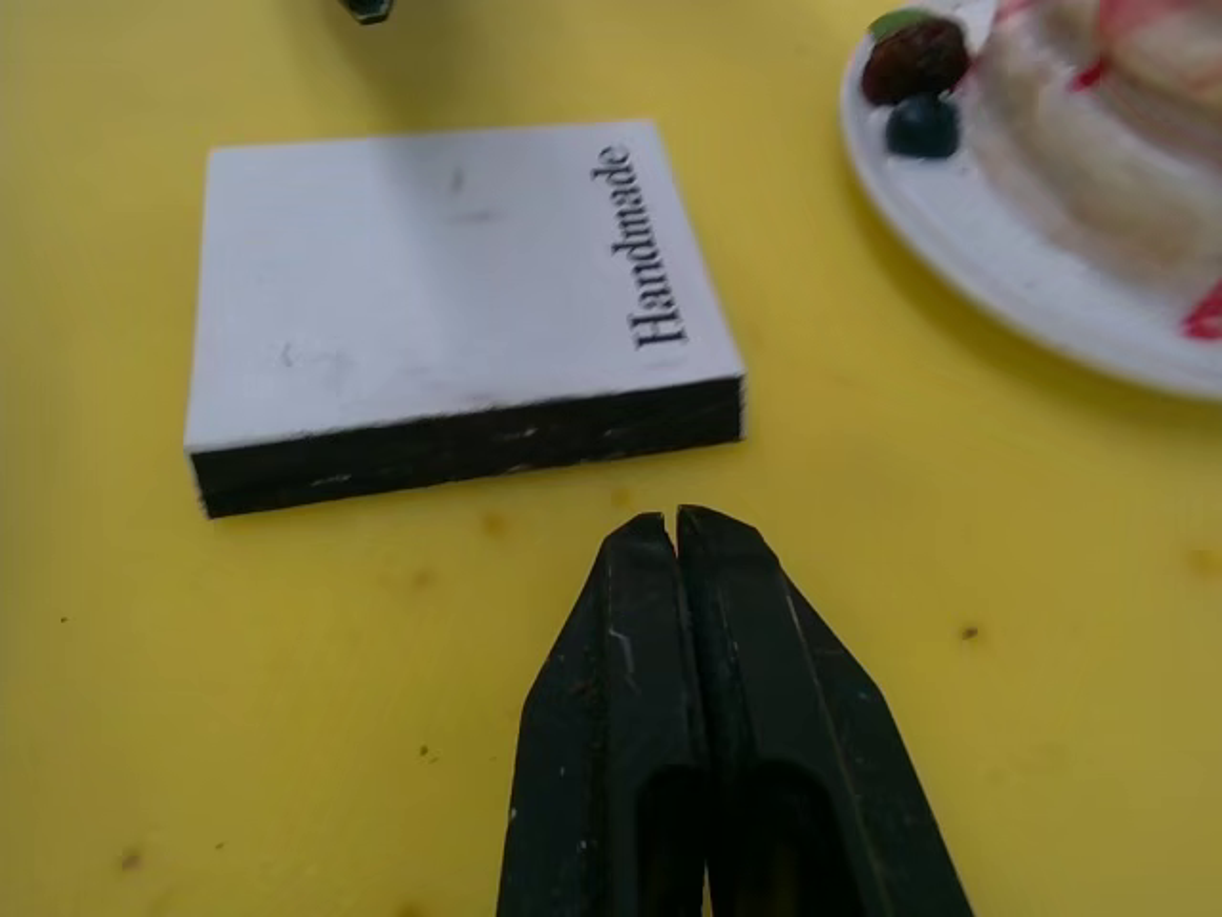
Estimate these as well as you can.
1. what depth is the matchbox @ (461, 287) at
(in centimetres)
~12.5cm
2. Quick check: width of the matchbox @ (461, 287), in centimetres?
~8.4cm
